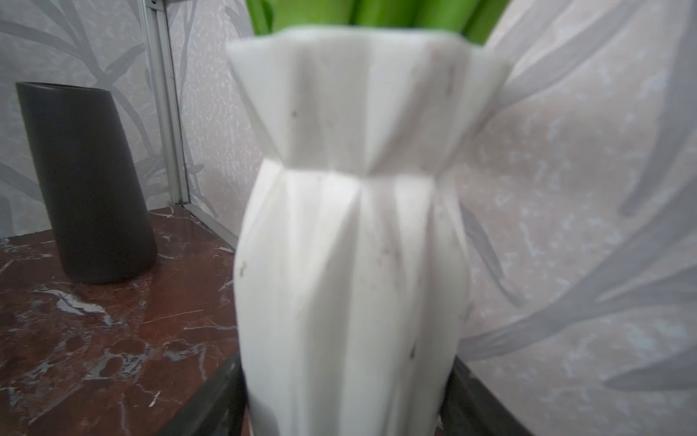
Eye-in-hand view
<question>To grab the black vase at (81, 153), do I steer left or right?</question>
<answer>Easy: left.</answer>
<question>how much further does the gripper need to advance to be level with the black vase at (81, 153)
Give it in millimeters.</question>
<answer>Around 206 millimeters to go.</answer>
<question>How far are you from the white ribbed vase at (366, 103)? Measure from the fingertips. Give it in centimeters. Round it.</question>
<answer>About 9 centimeters from the white ribbed vase at (366, 103).</answer>
